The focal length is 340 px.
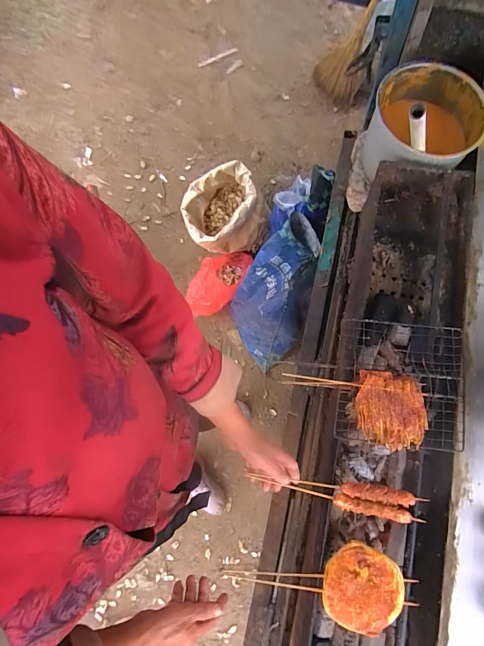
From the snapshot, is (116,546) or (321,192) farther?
(321,192)

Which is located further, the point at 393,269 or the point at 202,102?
the point at 202,102

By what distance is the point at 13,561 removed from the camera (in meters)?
0.193

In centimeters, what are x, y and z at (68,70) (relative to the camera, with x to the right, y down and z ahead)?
(-68.8, -101.7, 167.4)

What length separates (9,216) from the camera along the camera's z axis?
0.182 m

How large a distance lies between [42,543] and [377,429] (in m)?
0.459

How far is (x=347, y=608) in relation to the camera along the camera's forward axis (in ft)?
1.395

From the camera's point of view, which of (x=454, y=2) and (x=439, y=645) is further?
(x=454, y=2)

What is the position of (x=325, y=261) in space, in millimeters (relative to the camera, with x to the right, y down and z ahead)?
(243, -153, 925)

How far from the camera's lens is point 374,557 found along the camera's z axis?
0.442 metres

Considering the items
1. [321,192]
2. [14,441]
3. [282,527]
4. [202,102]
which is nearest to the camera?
[14,441]

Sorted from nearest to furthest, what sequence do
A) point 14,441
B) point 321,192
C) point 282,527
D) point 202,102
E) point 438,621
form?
point 14,441, point 438,621, point 282,527, point 321,192, point 202,102

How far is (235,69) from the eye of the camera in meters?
1.635

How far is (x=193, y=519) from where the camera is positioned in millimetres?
1196

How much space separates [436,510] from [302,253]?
0.816m

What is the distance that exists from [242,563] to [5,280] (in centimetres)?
130.8

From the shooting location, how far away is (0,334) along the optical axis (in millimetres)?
167

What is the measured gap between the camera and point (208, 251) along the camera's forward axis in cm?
139.6

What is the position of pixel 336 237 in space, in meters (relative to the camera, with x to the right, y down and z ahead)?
(0.273, -0.219, 0.933)

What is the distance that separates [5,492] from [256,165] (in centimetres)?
164.8

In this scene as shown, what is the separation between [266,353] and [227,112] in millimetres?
1087

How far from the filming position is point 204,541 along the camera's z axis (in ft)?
3.797

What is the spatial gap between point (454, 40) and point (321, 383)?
32.26 inches
